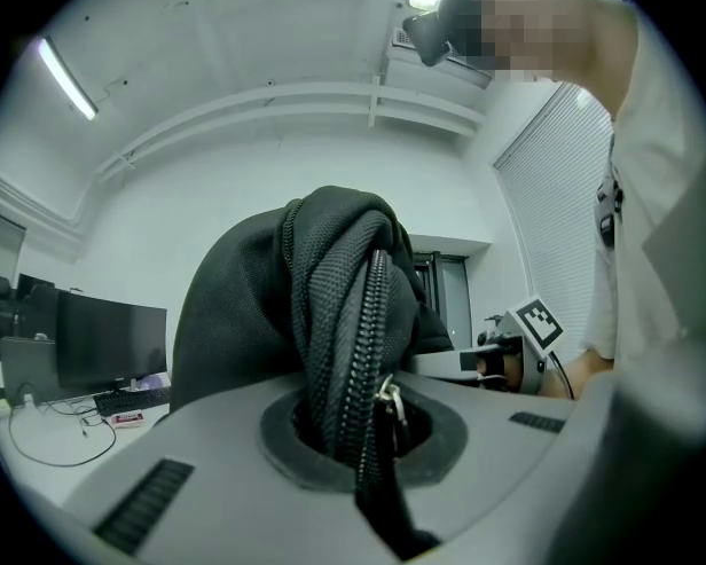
The distance from the camera to the spot at [447, 306] is 1.36 metres.
The depth at the spot at [219, 140] is 1.25 metres.
The z-distance from the camera to the spot at [440, 268] is 1.30 metres.
The spot at [206, 212] appears at a camera distance of 1.05 metres.
Measured point to point, the spot at [206, 212] and the spot at [440, 268] are 1.91 metres apart.
As the crow flies, the spot at [478, 250] to the spot at [321, 401] is 1.64 metres.
